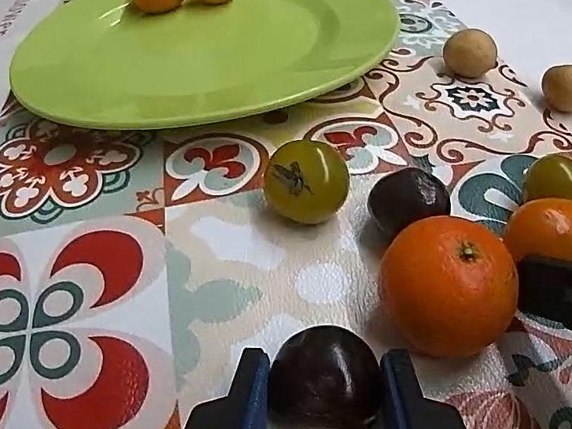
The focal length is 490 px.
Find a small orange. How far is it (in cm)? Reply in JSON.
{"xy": [552, 231], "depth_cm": 13.8}
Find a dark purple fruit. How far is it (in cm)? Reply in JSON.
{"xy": [324, 376], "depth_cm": 10.6}
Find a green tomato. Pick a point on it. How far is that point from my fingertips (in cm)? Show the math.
Where the fingertips would meet: at (323, 365), depth: about 13.1 cm
Green tomato: at (307, 182), depth: about 15.4 cm
Forward = object depth - fingertip depth = 15.4 - 13.1 = 2.3 cm
Right of the fingertips: about -0.5 cm
Down from the fingertips: about -5.3 cm
Total distance = sqrt(forward^2 + right^2 + down^2) = sqrt(2.3^2 + (-0.5)^2 + (-5.3)^2) = 5.8 cm
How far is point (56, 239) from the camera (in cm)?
16.1
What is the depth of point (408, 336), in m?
0.129
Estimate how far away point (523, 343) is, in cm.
14.1
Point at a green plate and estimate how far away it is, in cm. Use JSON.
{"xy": [204, 75], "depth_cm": 22.5}
